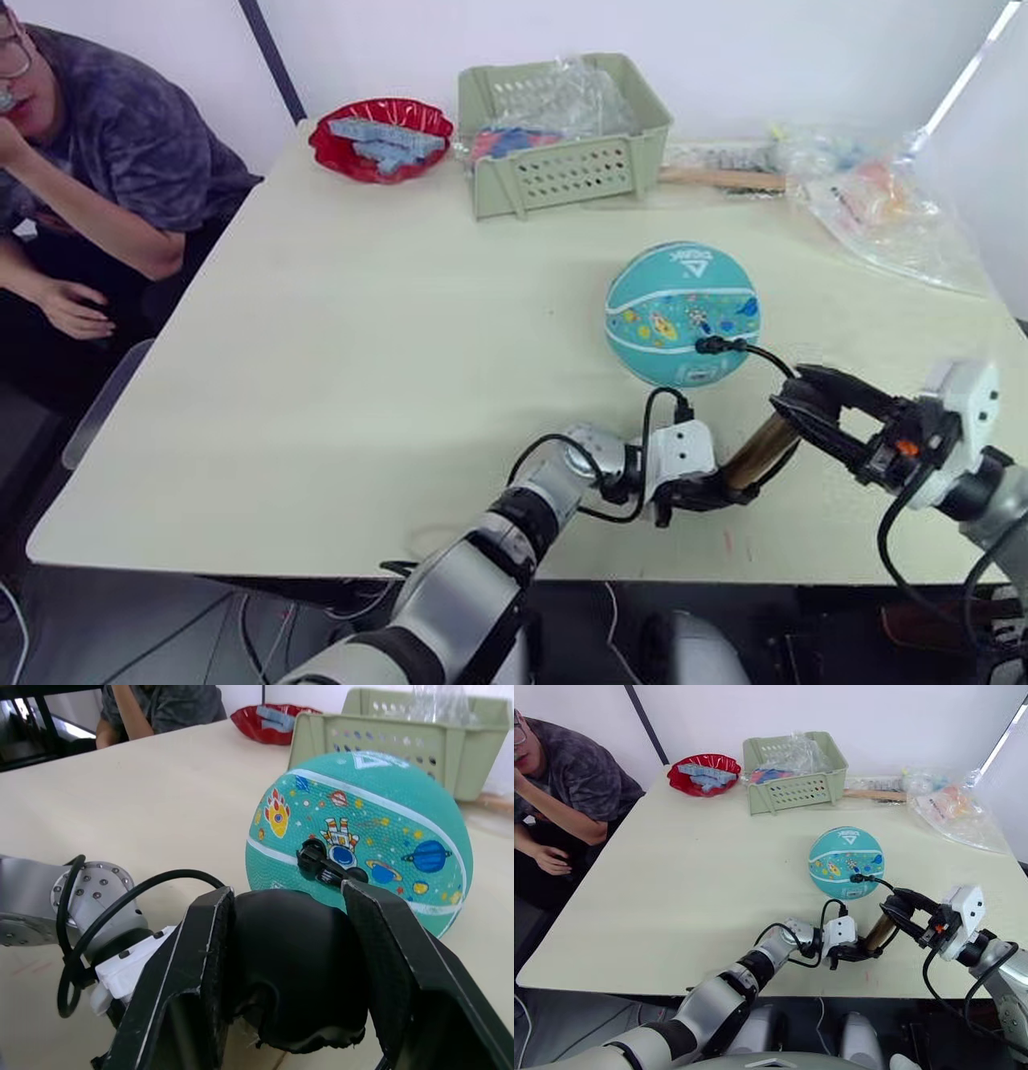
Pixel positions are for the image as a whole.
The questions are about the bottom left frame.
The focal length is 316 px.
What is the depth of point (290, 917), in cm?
8.2
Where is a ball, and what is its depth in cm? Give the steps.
Pixel: (360, 837)
Opposite edges: (257, 806), (473, 861)
Apparent span = √((473 - 257)² + (861 - 806)²) = 223 px
True span ≈ 16.0 cm
Depth = focal length × true span / apparent span = 316 × 16.0 / 223 = 22.7 cm
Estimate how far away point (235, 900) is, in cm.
9.3
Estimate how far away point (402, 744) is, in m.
0.464
